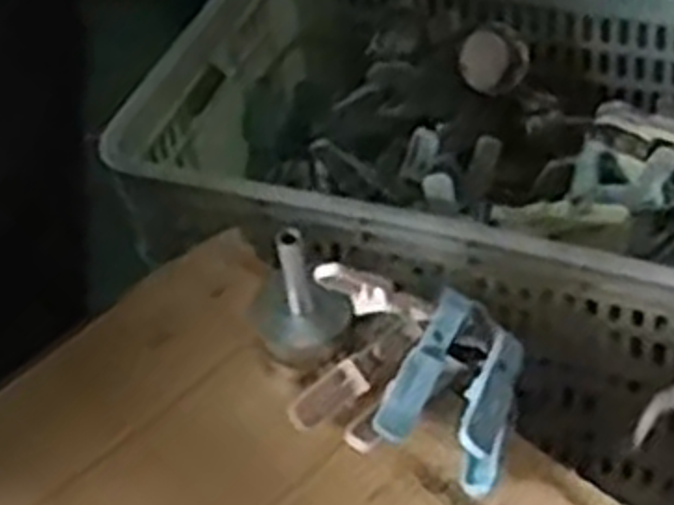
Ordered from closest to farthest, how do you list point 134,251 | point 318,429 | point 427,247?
1. point 318,429
2. point 427,247
3. point 134,251

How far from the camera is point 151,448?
29.77 inches

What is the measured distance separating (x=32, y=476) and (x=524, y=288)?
1.174 ft

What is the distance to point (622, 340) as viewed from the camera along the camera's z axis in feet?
2.962

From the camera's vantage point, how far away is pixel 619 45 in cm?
111.7

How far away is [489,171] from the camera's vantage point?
107.2cm

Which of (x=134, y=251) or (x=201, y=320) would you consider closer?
(x=201, y=320)

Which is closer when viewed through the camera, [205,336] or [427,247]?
[205,336]

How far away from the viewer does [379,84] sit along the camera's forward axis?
3.566ft

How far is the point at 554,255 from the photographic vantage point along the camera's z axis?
0.846 m

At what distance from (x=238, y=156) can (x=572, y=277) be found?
422 millimetres

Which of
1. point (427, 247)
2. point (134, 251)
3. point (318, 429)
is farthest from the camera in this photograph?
point (134, 251)

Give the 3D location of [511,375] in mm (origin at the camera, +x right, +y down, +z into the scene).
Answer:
(101, 71, 730)

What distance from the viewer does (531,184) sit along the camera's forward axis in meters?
1.090

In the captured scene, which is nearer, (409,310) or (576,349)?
(409,310)

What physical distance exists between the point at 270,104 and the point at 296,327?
1.400 feet

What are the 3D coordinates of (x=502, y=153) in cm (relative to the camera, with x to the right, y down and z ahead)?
(14.4, -8.6, 108.0)

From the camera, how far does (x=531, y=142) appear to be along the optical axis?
1.086 meters

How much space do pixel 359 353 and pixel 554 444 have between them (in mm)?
333

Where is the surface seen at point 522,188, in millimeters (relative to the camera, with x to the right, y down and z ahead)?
(163, -56, 1090)

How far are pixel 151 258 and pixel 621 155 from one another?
1.304ft

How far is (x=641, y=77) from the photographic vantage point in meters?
1.137
